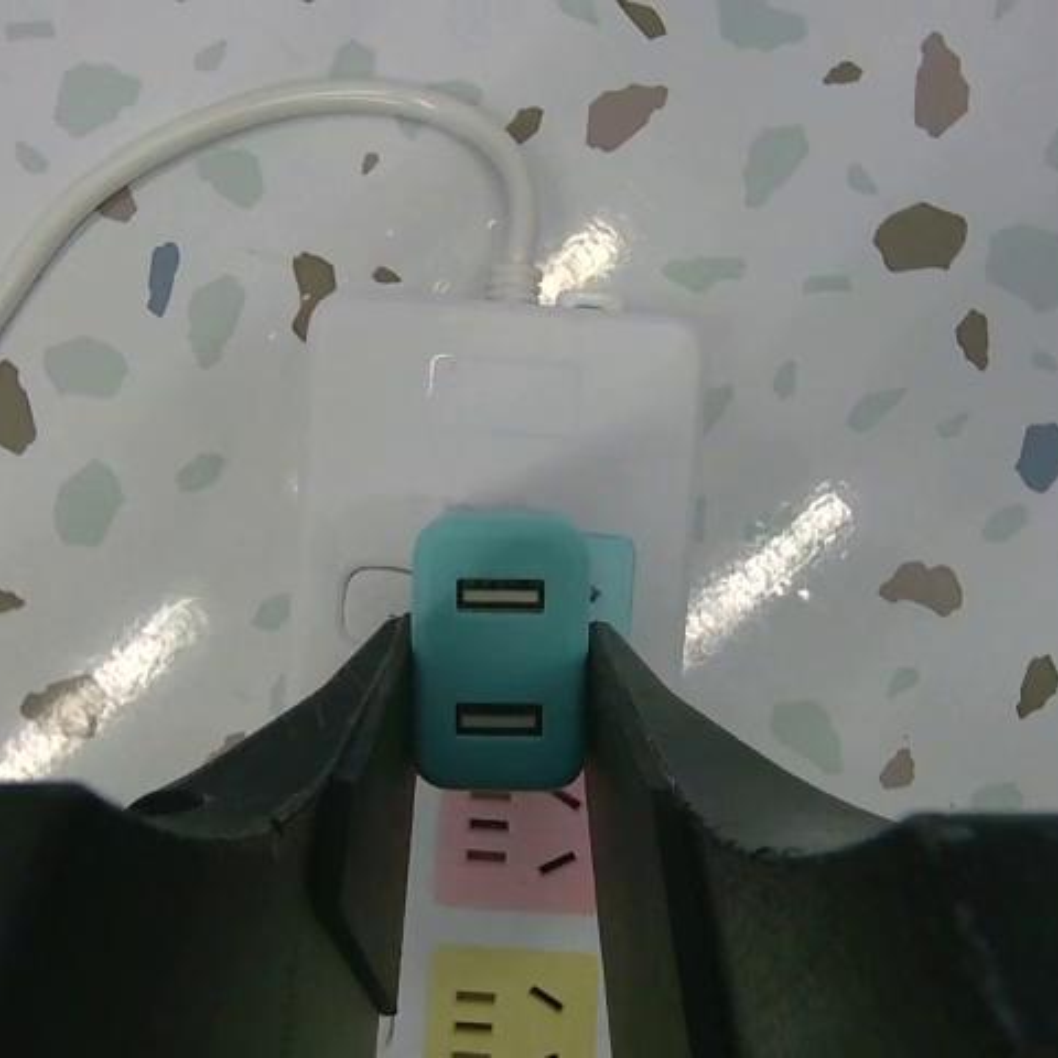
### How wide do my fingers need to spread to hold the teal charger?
0.025 meters

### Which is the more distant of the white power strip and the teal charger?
The white power strip

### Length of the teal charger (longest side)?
0.040 meters

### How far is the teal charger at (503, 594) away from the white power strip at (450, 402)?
0.054 meters

